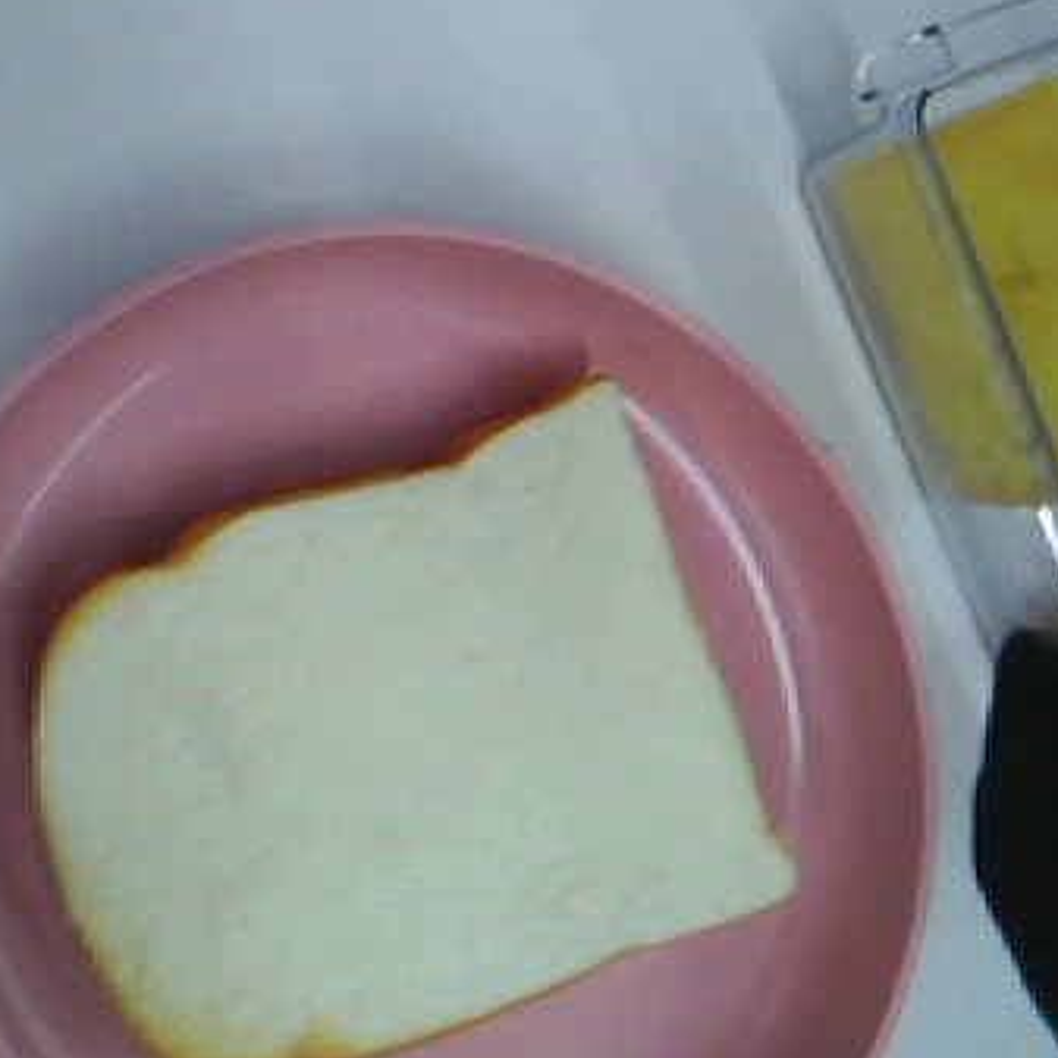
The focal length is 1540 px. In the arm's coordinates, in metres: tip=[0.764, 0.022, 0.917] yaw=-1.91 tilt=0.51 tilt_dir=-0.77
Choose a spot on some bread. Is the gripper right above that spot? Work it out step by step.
Bread: at (390, 758)
Going straight down, the gripper lands at: (143, 604)
Gap right in the image ~ 0.046 m
Gap up in the image ~ -0.028 m
Image right, in the arm's axes = (cos(yaw), sin(yaw)) = (cos(-1.91), sin(-1.91)) = (-0.333, -0.943)
Image up, in the arm's axes = (-sin(yaw), cos(yaw)) = (0.943, -0.333)
Move = gap right * image right + gap up * image up = 0.046 * (-0.333, -0.943) + (-0.028) * (0.943, -0.333) = (-0.042, -0.034) m
New position = tip + move = (0.764, 0.022) + (-0.042, -0.034) = (0.722, -0.012) m
Distance to move = sqrt((-0.042)**2 + (-0.034)**2) = 0.054 m
Lined up (within 0.02 m)? 0.054 >= 0.02, so no
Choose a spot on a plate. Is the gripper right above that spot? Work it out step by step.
Plate: at (315, 356)
Going straight down, the gripper lands at: (143, 604)
Gap right in the image ~ 0.036 m
Gap up in the image ~ 0.048 m
Image right, in the arm's axes = (cos(yaw), sin(yaw)) = (cos(-1.91), sin(-1.91)) = (-0.333, -0.943)
Image up, in the arm's axes = (-sin(yaw), cos(yaw)) = (0.943, -0.333)
Move = gap right * image right + gap up * image up = 0.036 * (-0.333, -0.943) + 0.048 * (0.943, -0.333) = (0.033, -0.050) m
New position = tip + move = (0.764, 0.022) + (0.033, -0.050) = (0.797, -0.028) m
Distance to move = sqrt(0.033**2 + (-0.050)**2) = 0.060 m
Lined up (within 0.02 m)? 0.060 >= 0.02, so no
